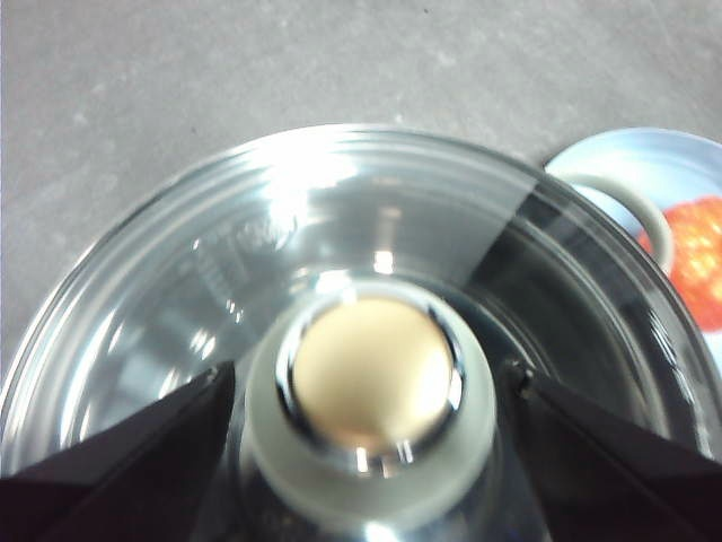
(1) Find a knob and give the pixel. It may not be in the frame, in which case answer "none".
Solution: (372, 391)
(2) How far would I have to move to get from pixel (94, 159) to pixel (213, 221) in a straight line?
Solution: 22.5 centimetres
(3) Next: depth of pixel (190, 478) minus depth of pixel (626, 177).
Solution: -27.1 centimetres
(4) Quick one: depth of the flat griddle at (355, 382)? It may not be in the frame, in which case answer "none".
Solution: none
